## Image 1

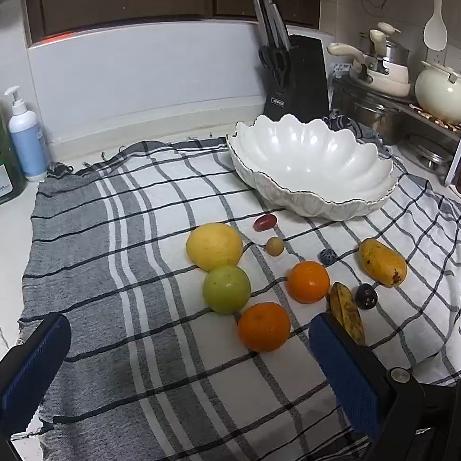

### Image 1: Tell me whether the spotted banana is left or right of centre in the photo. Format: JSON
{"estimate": "right"}

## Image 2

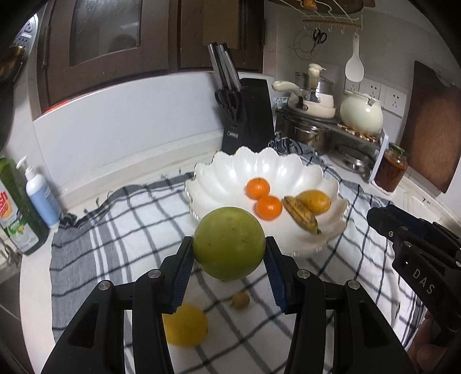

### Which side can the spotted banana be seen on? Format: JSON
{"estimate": "right"}

